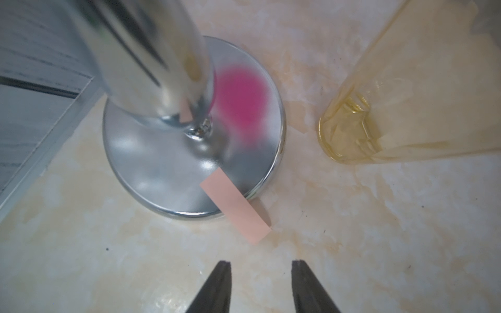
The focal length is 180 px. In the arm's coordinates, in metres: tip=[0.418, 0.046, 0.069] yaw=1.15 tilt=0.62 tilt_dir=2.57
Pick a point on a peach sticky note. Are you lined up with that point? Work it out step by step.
Peach sticky note: at (235, 207)
Where the gripper would land if it went straight down: (248, 237)
Offset right in the image ~ -0.010 m
Offset up in the image ~ 0.023 m
Image right, in the arm's axes = (cos(yaw), sin(yaw)) = (cos(1.15), sin(1.15)) = (0.408, 0.913)
Image up, in the arm's axes = (-sin(yaw), cos(yaw)) = (-0.913, 0.408)
Move = offset right * image right + offset up * image up = -0.010 * (0.408, 0.913) + 0.023 * (-0.913, 0.408) = (-0.025, 0.000) m
Target = tip + move = (0.418, 0.046) + (-0.025, 0.000) = (0.393, 0.046) m
Distance to move = sqrt((-0.025)**2 + 0.000**2) = 0.025 m
Lined up (within 0.02 m)? 0.025 >= 0.02, so no
